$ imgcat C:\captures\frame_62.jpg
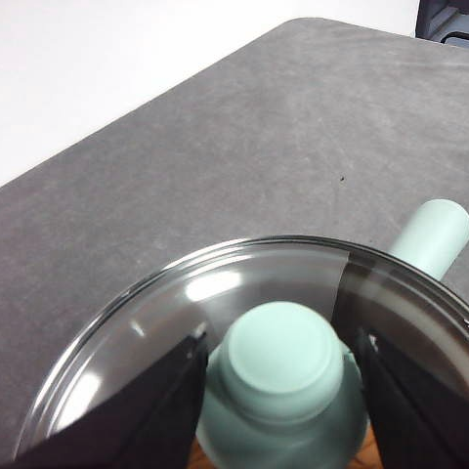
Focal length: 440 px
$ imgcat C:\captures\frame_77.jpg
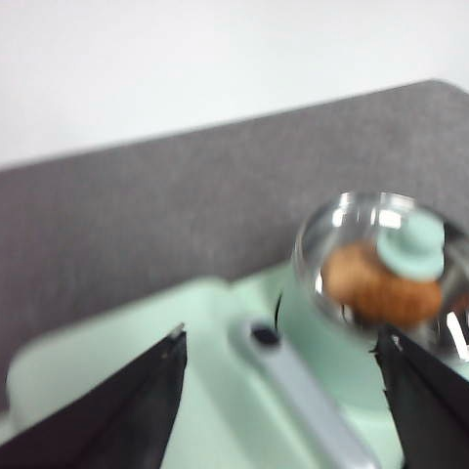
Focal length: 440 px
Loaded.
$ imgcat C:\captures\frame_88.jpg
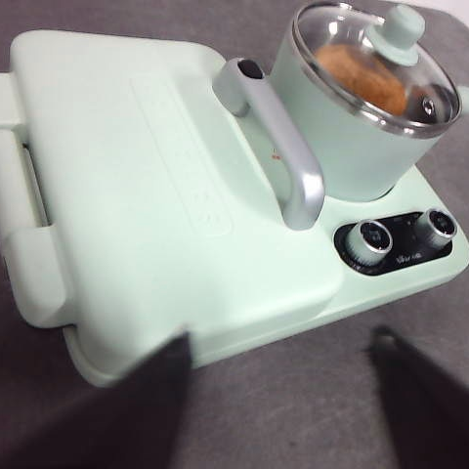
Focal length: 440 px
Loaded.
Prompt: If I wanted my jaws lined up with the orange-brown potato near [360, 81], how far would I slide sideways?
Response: About 6.2 centimeters right.

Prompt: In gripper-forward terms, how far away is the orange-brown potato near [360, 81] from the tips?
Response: 28.8 centimeters in the pointing direction.

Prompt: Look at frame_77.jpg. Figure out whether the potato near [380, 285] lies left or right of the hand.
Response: Going by the photo, right.

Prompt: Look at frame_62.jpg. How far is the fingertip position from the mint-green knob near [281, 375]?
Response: Something like 2.0 centimeters.

